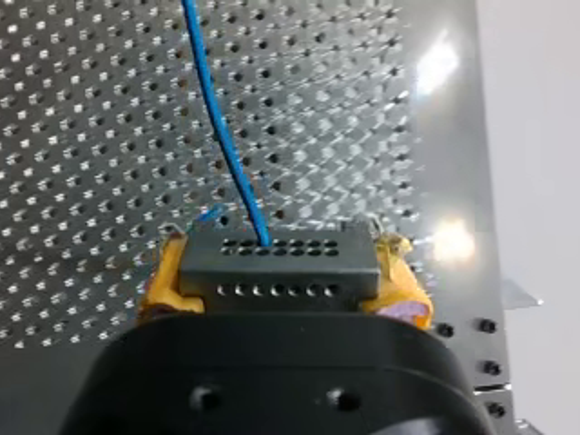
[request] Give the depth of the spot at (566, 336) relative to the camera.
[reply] ~16.5 in
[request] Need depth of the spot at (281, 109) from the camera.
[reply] ~15.7 in
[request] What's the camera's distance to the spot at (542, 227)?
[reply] ~16.3 in
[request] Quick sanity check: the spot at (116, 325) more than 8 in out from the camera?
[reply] Yes
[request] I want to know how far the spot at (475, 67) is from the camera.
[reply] ~16.0 in
